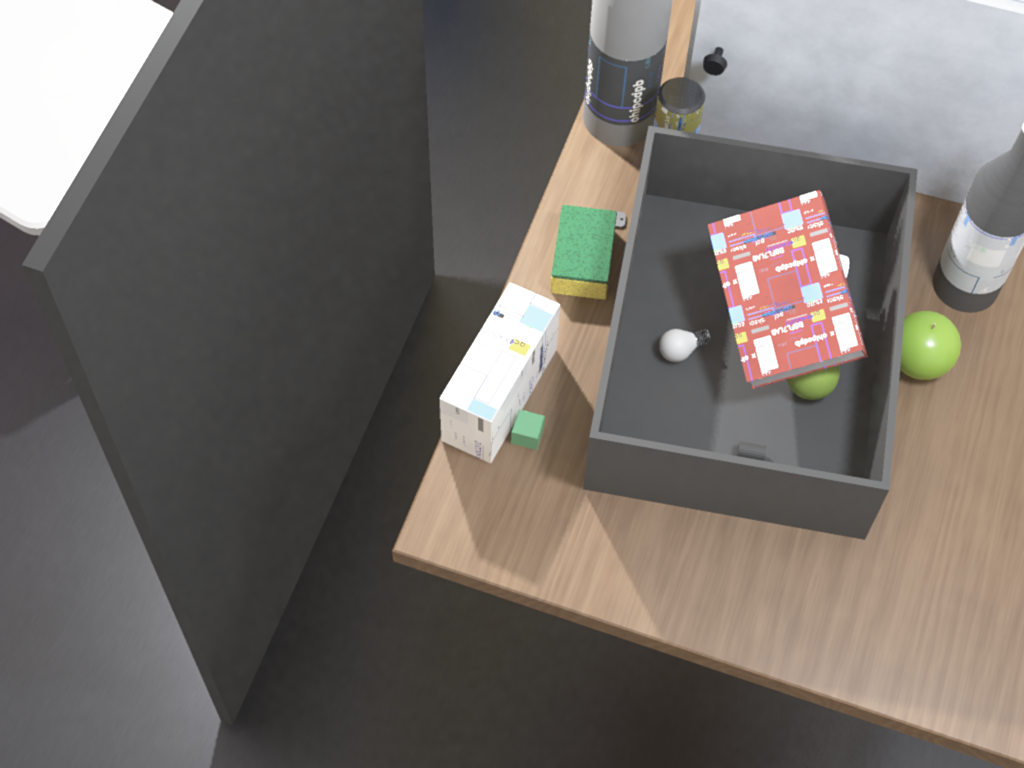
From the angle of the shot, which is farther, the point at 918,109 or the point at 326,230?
the point at 326,230

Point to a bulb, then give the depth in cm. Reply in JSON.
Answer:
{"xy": [681, 343], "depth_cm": 181.5}

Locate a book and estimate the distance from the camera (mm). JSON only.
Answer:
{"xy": [786, 290], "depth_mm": 1742}

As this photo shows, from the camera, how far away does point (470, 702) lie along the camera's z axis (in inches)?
100.36

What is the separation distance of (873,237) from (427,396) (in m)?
1.063

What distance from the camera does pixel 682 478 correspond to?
1702mm

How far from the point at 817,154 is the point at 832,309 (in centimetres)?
21.3

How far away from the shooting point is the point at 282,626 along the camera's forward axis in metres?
2.605

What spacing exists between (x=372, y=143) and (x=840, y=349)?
0.844 metres

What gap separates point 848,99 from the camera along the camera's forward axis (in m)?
1.863

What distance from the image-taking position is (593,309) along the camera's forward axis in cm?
187.8

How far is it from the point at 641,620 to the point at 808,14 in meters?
0.665

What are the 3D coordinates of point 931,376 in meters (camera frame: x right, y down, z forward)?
(0.456, -0.008, 1.806)

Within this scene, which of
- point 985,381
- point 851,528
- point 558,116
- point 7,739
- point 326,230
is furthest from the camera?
point 558,116

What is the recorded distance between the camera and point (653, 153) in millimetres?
1885

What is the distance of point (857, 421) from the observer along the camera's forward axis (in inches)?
71.24

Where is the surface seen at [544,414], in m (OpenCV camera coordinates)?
(0.035, 0.033, 1.811)

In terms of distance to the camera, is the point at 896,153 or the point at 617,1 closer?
the point at 617,1

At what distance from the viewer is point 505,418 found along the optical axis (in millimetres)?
1754
